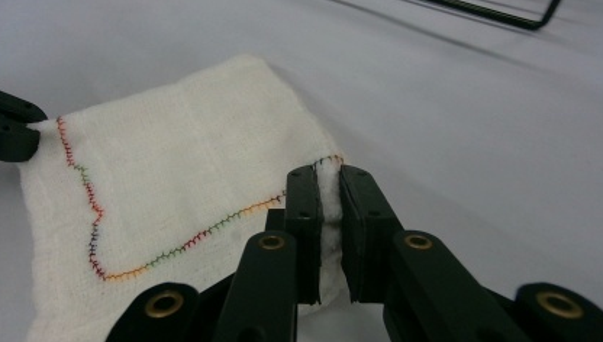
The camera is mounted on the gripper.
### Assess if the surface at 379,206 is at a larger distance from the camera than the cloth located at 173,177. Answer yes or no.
no

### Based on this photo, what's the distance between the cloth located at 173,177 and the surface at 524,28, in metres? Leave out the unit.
0.194

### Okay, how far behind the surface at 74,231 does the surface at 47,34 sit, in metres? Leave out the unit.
0.142

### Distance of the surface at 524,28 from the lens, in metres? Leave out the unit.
0.167

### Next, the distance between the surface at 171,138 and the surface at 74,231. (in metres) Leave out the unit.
0.058

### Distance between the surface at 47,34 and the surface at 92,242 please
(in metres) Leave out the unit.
0.252

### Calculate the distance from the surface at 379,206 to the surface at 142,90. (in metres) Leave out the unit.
0.187

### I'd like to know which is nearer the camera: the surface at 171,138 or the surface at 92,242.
surface at 92,242

